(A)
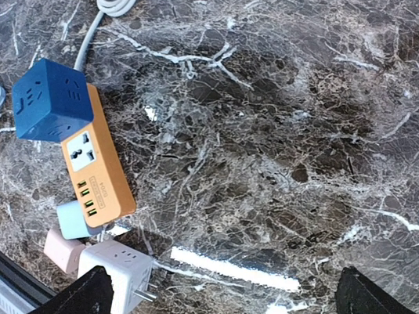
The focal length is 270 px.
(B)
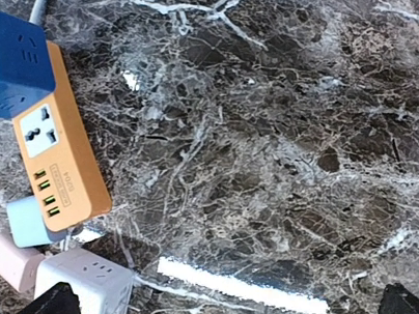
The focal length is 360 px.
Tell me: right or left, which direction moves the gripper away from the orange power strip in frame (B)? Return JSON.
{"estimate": "right"}

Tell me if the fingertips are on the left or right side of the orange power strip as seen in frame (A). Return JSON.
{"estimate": "right"}

